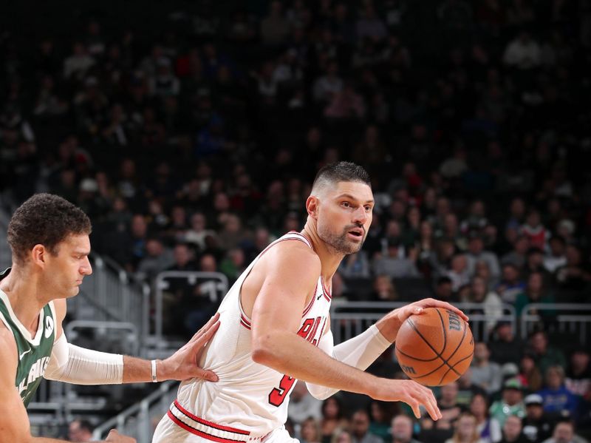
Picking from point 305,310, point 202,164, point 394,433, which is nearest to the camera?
point 305,310

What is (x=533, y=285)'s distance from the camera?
11.3 meters

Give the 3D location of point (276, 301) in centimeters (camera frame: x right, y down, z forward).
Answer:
(-8, 33, 370)

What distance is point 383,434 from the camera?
9.73 metres

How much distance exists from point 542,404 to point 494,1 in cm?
926

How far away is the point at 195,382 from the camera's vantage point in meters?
4.34

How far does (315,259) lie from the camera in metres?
3.92

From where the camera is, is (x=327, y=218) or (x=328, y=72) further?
(x=328, y=72)

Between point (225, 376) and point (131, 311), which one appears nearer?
point (225, 376)

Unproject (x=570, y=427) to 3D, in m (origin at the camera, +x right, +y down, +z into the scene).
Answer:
(2.93, 2.19, 9.61)

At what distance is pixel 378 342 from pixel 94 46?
12227 mm

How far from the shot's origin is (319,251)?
13.9 feet

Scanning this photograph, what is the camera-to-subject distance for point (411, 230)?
1235 centimetres

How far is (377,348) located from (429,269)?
23.9 ft

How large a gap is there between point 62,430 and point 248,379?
5850mm

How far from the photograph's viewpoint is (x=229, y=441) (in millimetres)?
4168

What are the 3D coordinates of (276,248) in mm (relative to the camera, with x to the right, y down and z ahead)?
(-83, 118, 3986)

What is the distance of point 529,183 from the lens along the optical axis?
14344 millimetres

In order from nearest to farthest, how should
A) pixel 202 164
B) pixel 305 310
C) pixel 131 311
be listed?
pixel 305 310, pixel 131 311, pixel 202 164

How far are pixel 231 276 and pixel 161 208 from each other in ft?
7.10

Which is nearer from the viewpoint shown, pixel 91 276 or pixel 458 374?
pixel 458 374

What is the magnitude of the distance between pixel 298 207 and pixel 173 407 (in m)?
8.57

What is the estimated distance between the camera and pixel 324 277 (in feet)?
14.2
